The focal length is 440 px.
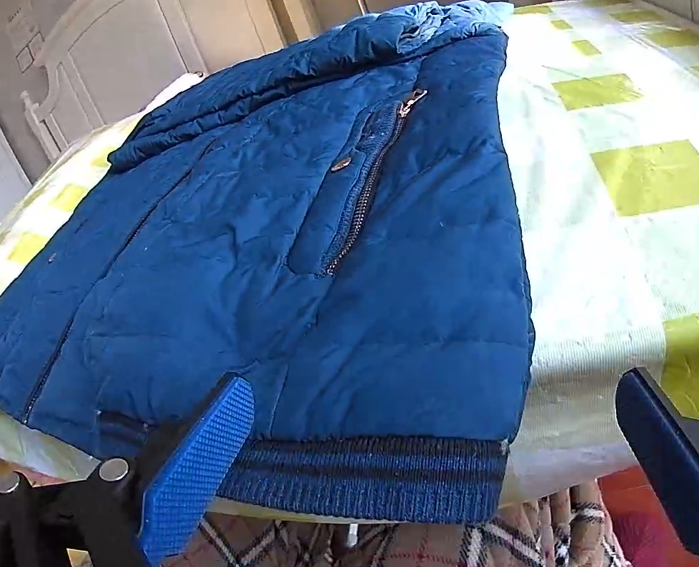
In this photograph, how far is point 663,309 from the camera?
0.370 ft

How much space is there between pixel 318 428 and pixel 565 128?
20.4cm

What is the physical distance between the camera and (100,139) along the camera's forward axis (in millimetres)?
688

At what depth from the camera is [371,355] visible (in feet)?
0.420

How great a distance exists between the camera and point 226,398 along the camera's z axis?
10.1cm

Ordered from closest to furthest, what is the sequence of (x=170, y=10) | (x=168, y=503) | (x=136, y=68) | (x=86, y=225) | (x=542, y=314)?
1. (x=168, y=503)
2. (x=542, y=314)
3. (x=86, y=225)
4. (x=170, y=10)
5. (x=136, y=68)

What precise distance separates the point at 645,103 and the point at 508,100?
9.4 cm

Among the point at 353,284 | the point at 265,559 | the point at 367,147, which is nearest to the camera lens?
the point at 353,284

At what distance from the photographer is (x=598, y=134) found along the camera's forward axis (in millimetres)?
196

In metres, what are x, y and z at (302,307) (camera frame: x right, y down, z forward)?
(-0.017, 0.009, 0.156)

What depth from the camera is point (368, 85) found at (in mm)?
324

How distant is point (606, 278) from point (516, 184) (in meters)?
0.075

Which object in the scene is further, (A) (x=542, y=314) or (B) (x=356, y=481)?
(A) (x=542, y=314)

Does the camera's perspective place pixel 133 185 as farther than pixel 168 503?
Yes

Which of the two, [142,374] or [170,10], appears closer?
[142,374]

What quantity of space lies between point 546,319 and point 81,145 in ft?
2.908

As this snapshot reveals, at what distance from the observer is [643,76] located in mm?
229

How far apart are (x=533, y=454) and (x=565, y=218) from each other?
9.5 cm

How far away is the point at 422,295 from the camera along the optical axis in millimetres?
138

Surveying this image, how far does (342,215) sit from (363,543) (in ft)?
0.772

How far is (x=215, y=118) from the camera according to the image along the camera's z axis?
0.434 metres

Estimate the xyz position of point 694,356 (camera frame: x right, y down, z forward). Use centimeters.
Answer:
(10.6, 2.6, 10.5)

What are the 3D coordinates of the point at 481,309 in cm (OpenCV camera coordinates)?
(3.9, 0.8, 12.6)
